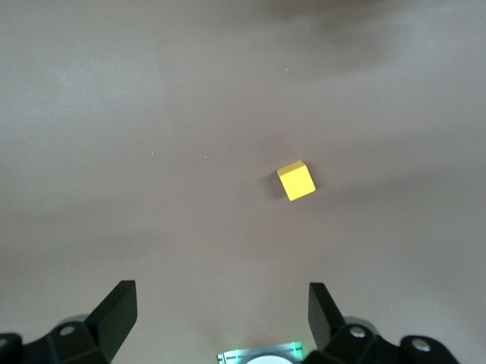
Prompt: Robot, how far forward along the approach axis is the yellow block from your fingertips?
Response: 0.353 metres ahead.

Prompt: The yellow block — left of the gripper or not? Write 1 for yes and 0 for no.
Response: 0

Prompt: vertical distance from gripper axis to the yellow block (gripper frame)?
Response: Go 0.027 metres up.

